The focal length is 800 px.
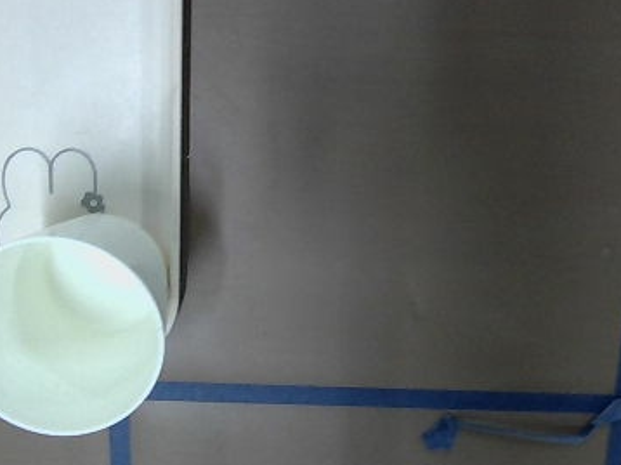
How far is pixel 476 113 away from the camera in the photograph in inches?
13.91

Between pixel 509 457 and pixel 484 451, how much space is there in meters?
0.012

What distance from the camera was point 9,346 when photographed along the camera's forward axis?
319 millimetres

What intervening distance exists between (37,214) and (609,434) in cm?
28.8

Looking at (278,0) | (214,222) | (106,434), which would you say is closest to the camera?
(278,0)

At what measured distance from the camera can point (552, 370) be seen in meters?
0.384

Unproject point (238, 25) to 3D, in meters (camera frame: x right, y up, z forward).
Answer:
(-0.031, 0.088, 0.341)

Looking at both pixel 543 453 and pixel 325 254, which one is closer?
pixel 325 254

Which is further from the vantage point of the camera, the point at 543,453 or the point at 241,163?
the point at 543,453

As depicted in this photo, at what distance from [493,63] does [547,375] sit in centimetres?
14.8

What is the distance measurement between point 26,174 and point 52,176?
0.46 inches

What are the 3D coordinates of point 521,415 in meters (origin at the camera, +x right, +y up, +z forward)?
(0.100, -0.087, 0.389)

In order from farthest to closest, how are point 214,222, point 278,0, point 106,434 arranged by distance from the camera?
1. point 106,434
2. point 214,222
3. point 278,0

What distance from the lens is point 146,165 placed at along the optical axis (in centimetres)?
35.3

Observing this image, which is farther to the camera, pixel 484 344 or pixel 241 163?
pixel 484 344

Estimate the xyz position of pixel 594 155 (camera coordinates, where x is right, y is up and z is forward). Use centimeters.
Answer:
(12.4, 3.4, 36.0)

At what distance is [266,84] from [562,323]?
0.575ft

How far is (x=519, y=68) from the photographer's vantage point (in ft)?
1.146

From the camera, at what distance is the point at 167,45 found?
339 millimetres

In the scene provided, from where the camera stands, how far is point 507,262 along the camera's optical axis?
0.371 meters

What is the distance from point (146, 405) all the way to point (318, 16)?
0.197 meters

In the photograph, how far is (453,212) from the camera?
14.33 inches

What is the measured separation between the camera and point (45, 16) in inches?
13.23
